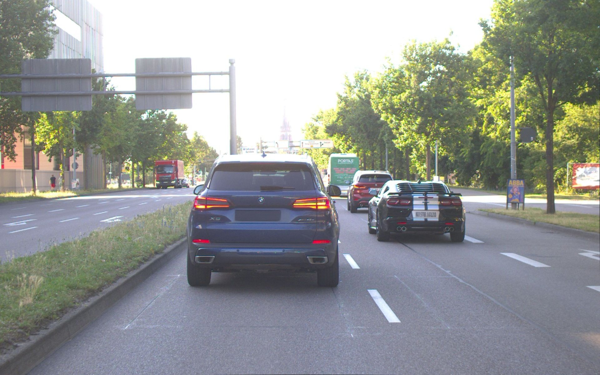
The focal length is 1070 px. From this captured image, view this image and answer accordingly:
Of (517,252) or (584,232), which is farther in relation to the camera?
(584,232)

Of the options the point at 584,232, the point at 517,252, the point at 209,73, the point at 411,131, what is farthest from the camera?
the point at 411,131

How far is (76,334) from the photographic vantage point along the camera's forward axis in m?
9.54

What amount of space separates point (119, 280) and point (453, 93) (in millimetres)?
51222

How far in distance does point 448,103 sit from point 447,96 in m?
0.41

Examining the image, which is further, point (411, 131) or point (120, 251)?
point (411, 131)

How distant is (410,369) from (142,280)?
600 cm

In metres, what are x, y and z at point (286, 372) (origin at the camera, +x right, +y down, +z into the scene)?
(-0.09, 1.44, 8.24)

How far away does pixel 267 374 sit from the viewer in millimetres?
8217

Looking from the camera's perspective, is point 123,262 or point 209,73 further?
point 209,73

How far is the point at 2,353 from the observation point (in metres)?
7.67

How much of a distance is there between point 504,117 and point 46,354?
234ft

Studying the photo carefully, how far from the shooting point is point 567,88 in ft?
111

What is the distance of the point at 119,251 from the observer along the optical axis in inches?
655

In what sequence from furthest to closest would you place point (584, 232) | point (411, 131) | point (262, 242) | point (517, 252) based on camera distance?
point (411, 131) → point (584, 232) → point (517, 252) → point (262, 242)

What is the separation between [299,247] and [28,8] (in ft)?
181

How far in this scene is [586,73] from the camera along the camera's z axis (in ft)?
107

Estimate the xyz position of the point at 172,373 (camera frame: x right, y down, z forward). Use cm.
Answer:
(-96, 145, 821)

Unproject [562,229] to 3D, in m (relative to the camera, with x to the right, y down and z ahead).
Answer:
(7.03, 1.20, 28.45)

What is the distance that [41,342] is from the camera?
8501mm

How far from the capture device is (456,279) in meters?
15.3

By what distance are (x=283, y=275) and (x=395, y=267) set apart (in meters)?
4.55

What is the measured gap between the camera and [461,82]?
63.0 m
